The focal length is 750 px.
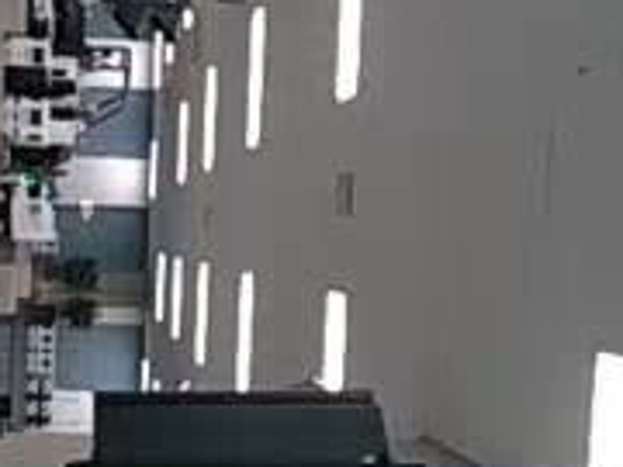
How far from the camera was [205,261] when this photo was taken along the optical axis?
8448mm

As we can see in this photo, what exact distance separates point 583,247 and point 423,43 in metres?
1.425

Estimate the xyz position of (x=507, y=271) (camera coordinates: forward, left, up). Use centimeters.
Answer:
(287.9, -67.4, -14.1)

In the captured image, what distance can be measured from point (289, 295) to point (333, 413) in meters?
3.520

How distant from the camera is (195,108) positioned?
904.1 cm

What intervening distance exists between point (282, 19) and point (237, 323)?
8.825 feet

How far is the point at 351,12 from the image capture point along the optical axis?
4.452 metres

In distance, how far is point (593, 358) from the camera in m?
2.423

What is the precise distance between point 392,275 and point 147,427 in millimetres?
2231

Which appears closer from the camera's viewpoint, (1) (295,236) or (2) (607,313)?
(2) (607,313)

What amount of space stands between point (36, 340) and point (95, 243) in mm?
1737

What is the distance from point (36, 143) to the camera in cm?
853.3

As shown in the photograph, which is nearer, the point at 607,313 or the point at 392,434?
the point at 607,313

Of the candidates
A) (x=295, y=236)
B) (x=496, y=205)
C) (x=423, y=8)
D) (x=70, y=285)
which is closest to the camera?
(x=496, y=205)

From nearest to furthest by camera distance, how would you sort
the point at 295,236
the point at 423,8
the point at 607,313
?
the point at 607,313, the point at 423,8, the point at 295,236

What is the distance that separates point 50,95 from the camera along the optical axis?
8.683 meters

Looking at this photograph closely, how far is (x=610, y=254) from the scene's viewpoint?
7.846ft

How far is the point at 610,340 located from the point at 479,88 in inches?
45.91

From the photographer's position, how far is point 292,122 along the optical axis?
17.931 ft

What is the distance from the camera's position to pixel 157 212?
11154 mm

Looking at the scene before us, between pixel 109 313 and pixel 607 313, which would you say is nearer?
pixel 607 313

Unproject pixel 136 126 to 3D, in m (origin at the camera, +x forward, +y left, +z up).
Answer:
(11.172, 2.657, 1.635)

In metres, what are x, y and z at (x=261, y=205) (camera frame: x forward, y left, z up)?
(6.215, 0.433, 0.224)
